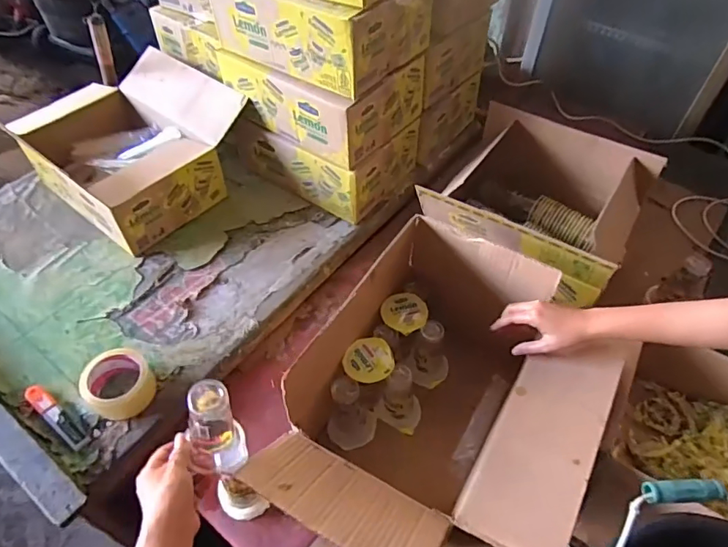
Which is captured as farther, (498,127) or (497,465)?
(498,127)

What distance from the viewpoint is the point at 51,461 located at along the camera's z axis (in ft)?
2.23

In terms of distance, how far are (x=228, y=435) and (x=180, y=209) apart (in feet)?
1.87

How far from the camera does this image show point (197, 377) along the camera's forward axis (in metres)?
0.80

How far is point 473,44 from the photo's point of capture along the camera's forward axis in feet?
3.39

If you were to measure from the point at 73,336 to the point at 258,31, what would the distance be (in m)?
0.61

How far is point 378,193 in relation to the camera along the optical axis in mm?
1034

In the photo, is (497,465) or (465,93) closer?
(497,465)

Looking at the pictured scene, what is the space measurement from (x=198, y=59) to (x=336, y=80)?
41.3 centimetres

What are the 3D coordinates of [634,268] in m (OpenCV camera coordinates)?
(0.577, -0.012, 1.048)

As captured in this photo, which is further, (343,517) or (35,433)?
(35,433)

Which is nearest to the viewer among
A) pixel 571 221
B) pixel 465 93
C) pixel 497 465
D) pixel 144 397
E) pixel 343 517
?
pixel 343 517

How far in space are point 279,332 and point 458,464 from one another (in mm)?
371

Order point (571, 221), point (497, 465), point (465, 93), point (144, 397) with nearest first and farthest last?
point (497, 465) → point (144, 397) → point (571, 221) → point (465, 93)

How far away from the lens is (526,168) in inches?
37.48

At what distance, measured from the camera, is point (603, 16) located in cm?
125.0

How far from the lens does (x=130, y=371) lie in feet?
2.63

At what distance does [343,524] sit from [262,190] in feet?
2.50

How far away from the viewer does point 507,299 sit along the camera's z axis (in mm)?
749

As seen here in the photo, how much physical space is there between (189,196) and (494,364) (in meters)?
0.67

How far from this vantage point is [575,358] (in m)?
0.70

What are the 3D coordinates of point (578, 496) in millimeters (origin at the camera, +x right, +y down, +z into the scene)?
(250, 260, 572)

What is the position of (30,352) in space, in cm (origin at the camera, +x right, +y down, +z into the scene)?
(-55.4, 13.1, 81.6)
